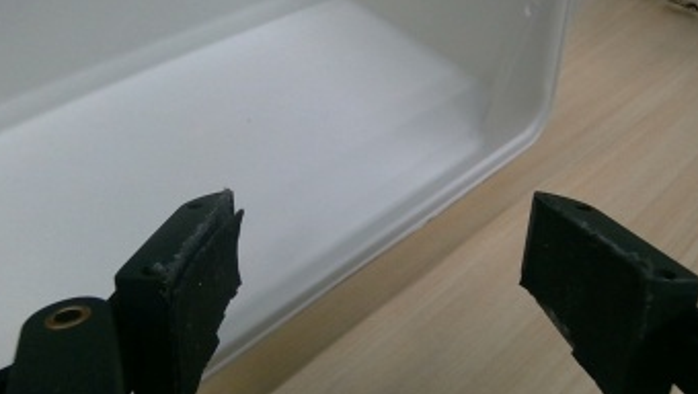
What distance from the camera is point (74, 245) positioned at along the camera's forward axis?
0.599ft

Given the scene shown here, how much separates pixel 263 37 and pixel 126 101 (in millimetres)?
90

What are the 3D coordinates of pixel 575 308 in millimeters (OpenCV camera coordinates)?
(42, 21, 84)

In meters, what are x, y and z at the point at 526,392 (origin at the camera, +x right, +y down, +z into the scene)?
(0.059, 0.065, 0.149)

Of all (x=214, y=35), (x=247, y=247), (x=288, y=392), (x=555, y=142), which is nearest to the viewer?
(x=288, y=392)

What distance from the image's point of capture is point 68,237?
185 millimetres

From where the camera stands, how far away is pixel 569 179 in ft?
0.67

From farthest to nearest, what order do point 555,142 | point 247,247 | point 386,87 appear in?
point 386,87 > point 555,142 > point 247,247

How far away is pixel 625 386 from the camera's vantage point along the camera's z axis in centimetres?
7.3

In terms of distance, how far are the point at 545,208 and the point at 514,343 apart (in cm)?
8.6

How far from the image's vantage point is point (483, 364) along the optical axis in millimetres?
155

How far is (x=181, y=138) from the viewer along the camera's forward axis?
8.69 inches

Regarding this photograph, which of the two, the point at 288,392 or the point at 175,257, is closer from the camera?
the point at 175,257

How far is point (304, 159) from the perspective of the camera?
0.694 ft

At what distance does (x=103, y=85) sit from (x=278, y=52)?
0.10 m

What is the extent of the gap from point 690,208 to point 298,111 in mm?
186

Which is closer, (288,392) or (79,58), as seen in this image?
(288,392)

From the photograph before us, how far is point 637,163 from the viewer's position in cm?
21.2

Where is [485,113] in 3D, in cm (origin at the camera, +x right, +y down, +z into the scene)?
(7.0, -4.3, 22.8)

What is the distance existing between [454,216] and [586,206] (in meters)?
0.10

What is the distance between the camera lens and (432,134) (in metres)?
0.22

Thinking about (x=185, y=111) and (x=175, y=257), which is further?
(x=185, y=111)

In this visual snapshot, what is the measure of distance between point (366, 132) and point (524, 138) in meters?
0.07
